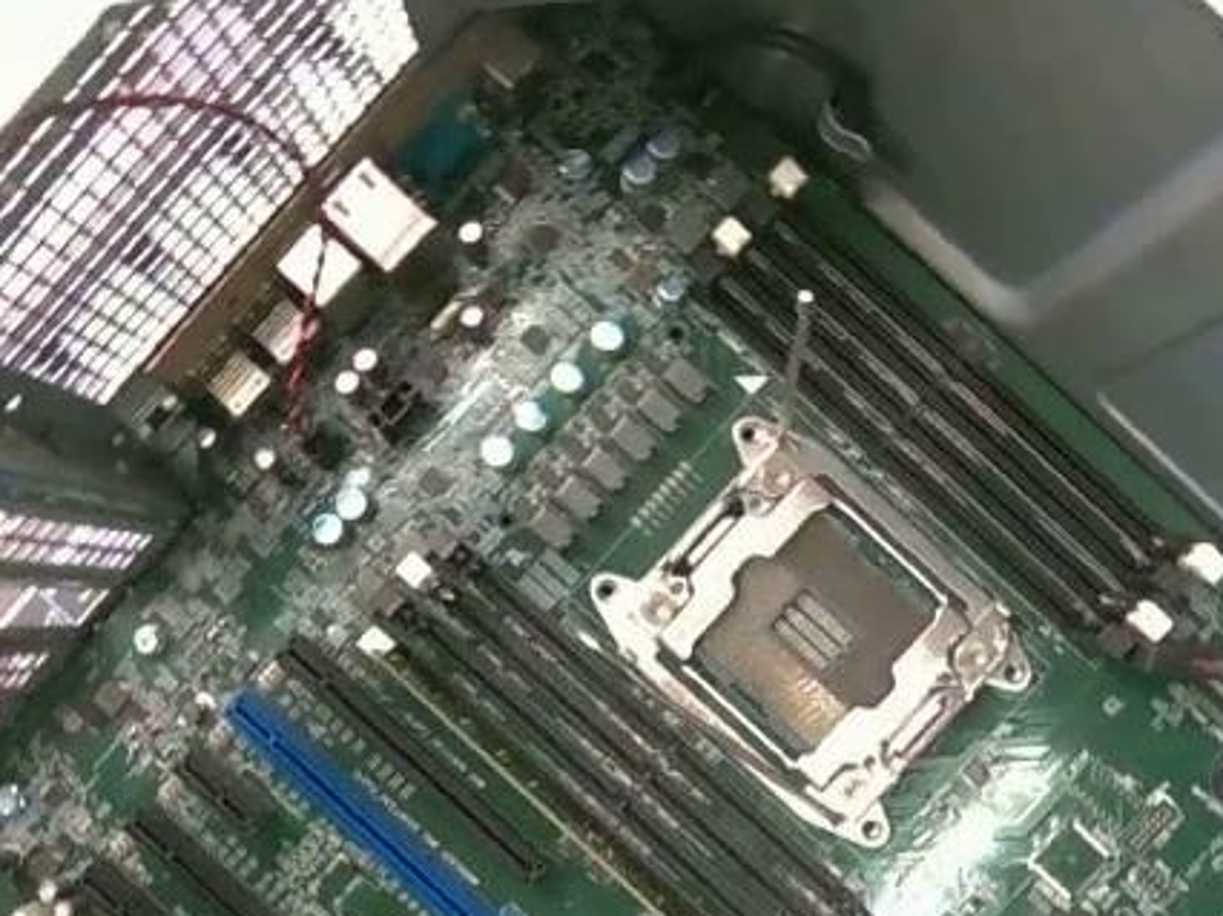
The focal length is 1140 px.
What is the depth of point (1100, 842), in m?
0.30
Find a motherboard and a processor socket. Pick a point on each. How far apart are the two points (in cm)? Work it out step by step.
Motherboard: pixel (664, 581), depth ≈ 29.6 cm
Processor socket: pixel (805, 624), depth ≈ 29.7 cm
Difference in the image plane ≈ 3.9 cm
Depth difference = 29.7 - 29.6 = 0.1 cm
Total distance = √(difference in the image plane² + depth difference²) = √(3.9² + 0.1²) = 3.9 cm
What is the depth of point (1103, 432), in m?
0.30
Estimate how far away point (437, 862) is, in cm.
30.0
